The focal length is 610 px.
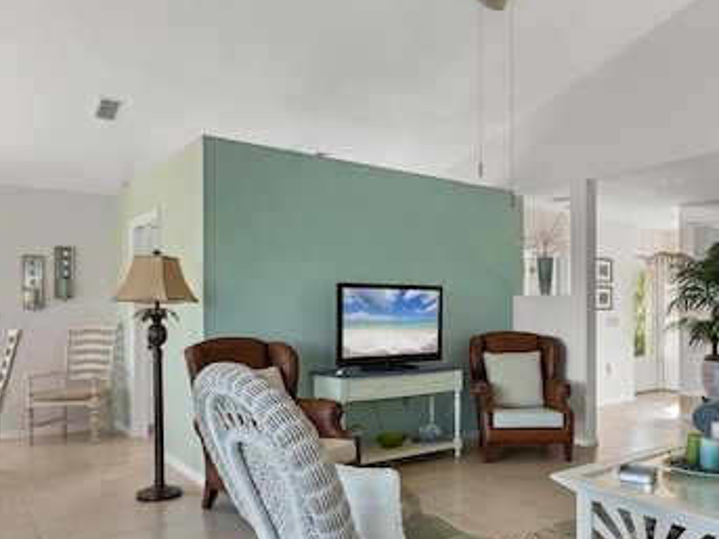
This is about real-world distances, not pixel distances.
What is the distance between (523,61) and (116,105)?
314cm

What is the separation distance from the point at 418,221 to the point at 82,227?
3421mm

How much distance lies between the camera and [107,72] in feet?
15.0

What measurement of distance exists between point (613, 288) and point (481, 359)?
11.3 ft

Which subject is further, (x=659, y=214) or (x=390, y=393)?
(x=659, y=214)

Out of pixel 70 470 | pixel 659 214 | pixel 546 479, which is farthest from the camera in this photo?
pixel 659 214

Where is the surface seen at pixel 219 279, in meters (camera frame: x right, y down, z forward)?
(-0.90, 0.09, 4.17)

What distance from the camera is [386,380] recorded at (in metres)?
4.30

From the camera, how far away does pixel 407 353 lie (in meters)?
4.79

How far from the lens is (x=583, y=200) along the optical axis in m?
5.10

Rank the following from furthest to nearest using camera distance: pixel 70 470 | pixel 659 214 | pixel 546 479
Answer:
pixel 659 214 → pixel 70 470 → pixel 546 479

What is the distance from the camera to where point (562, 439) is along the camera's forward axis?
14.0 ft

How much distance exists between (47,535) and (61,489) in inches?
36.7

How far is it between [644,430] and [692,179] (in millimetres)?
2366

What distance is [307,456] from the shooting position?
1.12 metres

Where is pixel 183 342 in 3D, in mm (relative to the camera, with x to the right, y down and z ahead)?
(-1214, 541, 4455)

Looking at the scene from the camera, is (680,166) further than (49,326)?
No

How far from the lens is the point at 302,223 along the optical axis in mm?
4558

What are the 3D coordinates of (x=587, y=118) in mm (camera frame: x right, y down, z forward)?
(1942, -1254, 5084)

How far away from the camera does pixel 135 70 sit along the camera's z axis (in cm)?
456

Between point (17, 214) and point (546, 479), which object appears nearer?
point (546, 479)

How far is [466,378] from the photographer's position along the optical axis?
525cm

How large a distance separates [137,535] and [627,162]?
4.23m
